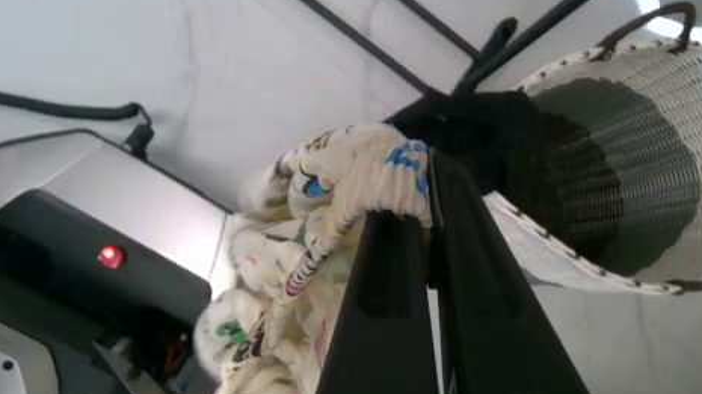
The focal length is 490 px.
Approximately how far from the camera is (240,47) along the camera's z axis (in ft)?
3.153

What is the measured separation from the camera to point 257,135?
95.0cm

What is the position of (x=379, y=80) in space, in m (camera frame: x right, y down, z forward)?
(0.062, -0.245, 1.018)

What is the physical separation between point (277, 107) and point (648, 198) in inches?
28.84

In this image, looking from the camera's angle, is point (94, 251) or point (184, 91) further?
point (184, 91)

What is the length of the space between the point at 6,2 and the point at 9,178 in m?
0.453

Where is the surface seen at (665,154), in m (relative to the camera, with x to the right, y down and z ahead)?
(0.564, -0.076, 0.837)

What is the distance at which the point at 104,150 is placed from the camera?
2.110ft

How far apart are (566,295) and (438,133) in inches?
27.53

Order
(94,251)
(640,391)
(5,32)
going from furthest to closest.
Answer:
(640,391) → (5,32) → (94,251)

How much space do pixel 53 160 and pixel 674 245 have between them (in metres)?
0.893

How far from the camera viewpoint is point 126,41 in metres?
0.911

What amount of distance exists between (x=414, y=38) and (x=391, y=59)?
0.077 meters

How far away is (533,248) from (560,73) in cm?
22.6

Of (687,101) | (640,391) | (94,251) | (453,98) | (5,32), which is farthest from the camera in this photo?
(640,391)

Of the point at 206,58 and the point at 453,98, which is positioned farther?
the point at 206,58

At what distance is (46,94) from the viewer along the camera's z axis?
2.849 ft

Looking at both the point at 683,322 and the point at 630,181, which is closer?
the point at 630,181

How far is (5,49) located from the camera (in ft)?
2.820

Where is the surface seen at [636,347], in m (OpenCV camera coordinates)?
(0.652, 0.345, 1.082)

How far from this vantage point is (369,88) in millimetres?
1012

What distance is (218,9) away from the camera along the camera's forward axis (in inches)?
37.74

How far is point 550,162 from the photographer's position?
1018 millimetres
